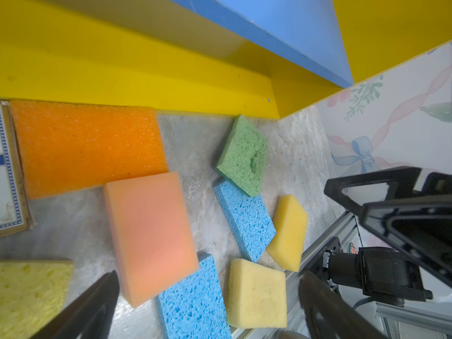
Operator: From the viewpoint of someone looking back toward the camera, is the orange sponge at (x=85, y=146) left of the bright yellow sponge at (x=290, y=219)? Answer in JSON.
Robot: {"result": "no"}
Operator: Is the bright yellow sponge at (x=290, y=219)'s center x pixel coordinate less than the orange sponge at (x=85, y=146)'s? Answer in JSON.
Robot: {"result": "no"}
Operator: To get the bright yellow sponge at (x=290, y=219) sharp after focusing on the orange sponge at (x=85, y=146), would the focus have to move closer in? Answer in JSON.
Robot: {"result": "no"}
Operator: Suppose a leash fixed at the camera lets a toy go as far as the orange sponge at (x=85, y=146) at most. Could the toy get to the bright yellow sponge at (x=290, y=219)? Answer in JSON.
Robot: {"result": "no"}
